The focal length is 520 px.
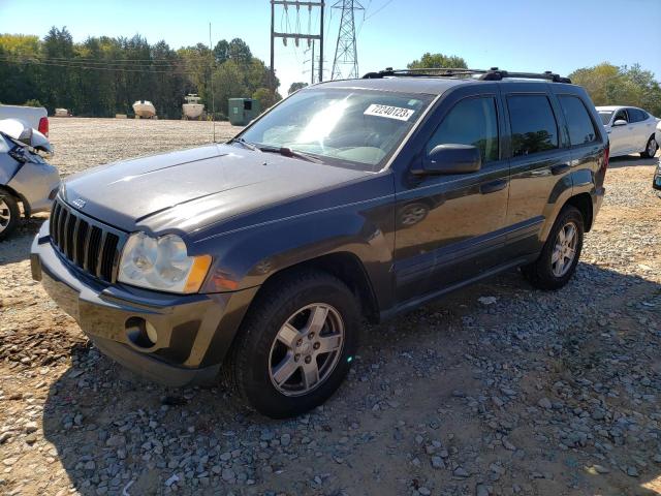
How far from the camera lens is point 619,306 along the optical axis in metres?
4.68

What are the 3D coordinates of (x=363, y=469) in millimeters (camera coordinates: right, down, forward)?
(161, 1094, 2553)

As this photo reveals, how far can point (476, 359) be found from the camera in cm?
365

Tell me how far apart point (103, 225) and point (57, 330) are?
4.99 feet

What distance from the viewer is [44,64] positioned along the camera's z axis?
71.9 m

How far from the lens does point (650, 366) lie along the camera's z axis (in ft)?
12.0

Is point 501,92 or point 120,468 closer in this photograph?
point 120,468

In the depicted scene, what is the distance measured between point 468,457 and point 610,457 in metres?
0.76

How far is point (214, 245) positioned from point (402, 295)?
1.39 m

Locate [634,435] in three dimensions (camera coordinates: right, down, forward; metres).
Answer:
(1.70, 1.05, 2.89)

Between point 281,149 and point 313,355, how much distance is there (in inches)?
57.4

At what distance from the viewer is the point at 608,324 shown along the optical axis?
430cm

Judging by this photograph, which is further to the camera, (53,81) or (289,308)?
(53,81)

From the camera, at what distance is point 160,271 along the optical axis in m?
2.38

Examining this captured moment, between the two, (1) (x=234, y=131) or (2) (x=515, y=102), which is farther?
(1) (x=234, y=131)

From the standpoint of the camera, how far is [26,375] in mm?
3180

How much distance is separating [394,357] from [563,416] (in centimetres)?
112

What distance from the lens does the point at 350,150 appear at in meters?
3.35

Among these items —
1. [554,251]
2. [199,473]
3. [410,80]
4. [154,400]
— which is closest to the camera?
[199,473]

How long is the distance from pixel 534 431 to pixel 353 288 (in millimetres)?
1292

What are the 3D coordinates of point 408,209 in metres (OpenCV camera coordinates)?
(0.48, -0.24, 3.16)

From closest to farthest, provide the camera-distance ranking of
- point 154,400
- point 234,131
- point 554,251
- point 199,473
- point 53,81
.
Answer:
point 199,473
point 154,400
point 554,251
point 234,131
point 53,81

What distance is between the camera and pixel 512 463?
8.63 ft
